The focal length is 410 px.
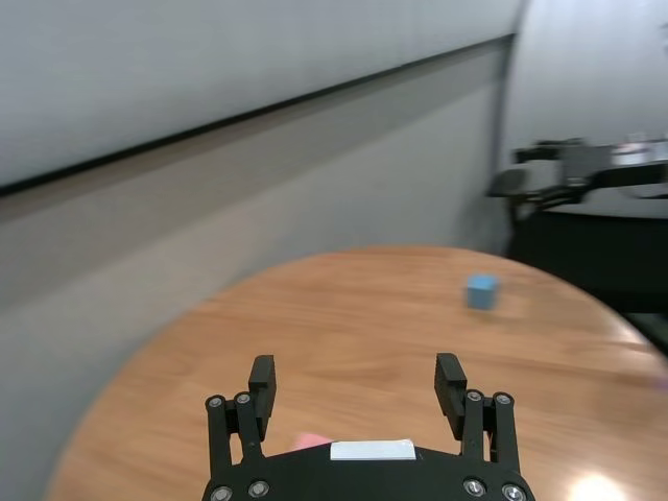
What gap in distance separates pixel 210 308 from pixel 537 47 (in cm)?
120.2

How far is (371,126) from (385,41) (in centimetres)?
17.2

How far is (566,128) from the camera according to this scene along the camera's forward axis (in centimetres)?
123.9

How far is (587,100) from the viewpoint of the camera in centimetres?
117.9

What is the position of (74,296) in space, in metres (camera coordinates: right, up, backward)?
(-0.310, -0.051, -0.495)

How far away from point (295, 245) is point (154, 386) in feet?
1.21

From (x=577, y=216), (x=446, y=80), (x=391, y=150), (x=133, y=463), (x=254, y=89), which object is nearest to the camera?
(x=133, y=463)

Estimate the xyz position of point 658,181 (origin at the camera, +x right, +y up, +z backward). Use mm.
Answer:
(333, 75, -410)

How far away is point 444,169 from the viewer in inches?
46.21

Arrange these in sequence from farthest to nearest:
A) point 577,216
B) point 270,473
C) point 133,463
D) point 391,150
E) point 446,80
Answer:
point 577,216 → point 446,80 → point 391,150 → point 133,463 → point 270,473

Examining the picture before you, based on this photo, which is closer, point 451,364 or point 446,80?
point 451,364

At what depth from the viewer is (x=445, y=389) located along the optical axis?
16.0 centimetres

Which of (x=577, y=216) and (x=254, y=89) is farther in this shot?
(x=577, y=216)

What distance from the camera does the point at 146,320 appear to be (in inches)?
22.49

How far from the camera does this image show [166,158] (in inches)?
21.82

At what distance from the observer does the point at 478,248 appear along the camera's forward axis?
1486mm

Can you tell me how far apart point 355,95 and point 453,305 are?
0.51 m

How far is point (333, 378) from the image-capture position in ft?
1.43

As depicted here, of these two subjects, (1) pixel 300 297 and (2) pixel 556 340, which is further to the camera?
(1) pixel 300 297

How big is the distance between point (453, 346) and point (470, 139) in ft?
3.23

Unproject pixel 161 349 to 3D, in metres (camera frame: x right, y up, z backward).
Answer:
(-0.223, -0.125, -0.542)

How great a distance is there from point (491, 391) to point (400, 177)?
0.70m

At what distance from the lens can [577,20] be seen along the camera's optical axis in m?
1.12
